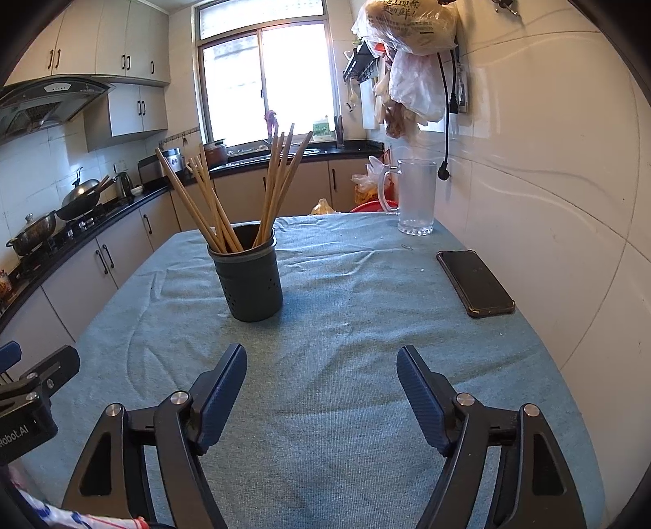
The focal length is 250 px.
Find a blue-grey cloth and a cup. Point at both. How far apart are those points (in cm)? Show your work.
Blue-grey cloth: at (322, 443), depth ≈ 17.1 cm
Cup: at (249, 278), depth ≈ 26.7 cm
Difference across the image ≈ 15.6 cm
Depth difference = 26.7 - 17.1 = 9.6 cm
Straight-line distance = sqrt(difference across the image^2 + depth difference^2) = sqrt(15.6^2 + 9.6^2) = 18.3 cm
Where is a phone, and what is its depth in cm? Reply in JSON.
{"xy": [482, 294], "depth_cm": 29.0}
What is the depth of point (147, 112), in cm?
123.6
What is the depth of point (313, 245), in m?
0.471
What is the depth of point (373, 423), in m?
0.182
